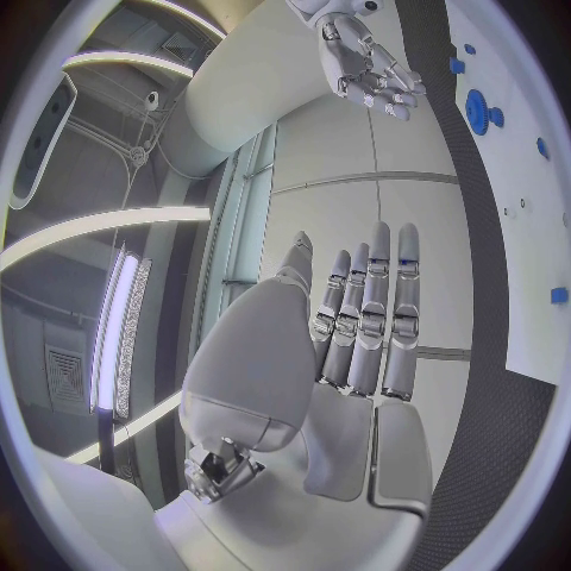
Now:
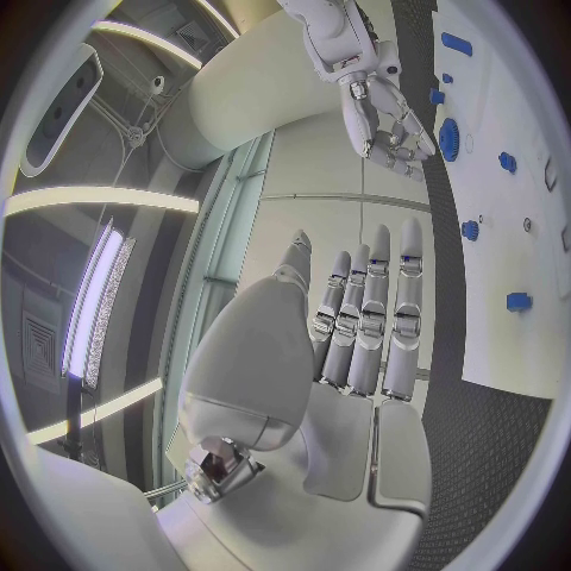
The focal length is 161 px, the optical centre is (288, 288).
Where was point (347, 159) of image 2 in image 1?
[356, 139]
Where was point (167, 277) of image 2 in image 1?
[186, 287]
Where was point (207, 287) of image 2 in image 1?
[227, 290]
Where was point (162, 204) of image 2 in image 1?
[173, 217]
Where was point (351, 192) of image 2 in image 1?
[365, 171]
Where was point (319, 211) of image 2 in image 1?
[333, 196]
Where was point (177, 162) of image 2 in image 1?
[183, 173]
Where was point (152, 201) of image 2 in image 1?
[163, 216]
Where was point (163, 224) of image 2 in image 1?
[177, 236]
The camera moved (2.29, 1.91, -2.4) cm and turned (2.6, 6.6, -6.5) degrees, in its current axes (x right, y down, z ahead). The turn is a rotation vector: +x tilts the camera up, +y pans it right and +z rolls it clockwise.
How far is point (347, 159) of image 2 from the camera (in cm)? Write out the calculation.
Match in image 1: (356, 139)
Lens distortion: too large to triangulate
Depth ≈ 104.4 cm
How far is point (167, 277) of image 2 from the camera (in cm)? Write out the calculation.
Match in image 1: (186, 287)
Lens distortion: too large to triangulate
Depth ≈ 156.0 cm
